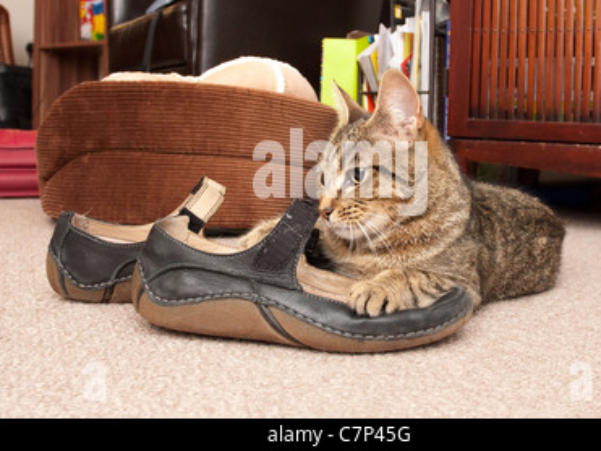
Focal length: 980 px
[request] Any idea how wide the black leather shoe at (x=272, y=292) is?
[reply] Close to 105 mm.
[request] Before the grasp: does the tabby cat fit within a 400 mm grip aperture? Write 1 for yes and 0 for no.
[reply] 1
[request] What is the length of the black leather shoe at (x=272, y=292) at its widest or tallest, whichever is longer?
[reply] Probably 245 mm.
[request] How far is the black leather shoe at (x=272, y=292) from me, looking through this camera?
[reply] I'd estimate 725 mm.
